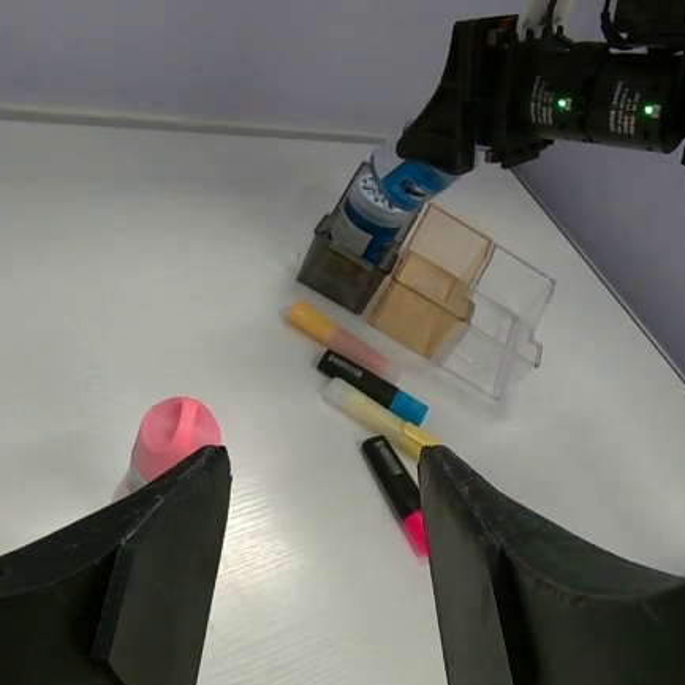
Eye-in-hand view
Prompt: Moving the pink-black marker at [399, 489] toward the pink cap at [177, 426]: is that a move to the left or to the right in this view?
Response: left

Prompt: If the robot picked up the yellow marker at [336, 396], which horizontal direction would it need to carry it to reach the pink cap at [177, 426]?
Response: left

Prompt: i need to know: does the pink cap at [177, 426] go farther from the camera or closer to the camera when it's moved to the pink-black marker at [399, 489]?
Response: farther

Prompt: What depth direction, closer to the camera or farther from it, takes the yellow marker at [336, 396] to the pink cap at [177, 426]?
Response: closer

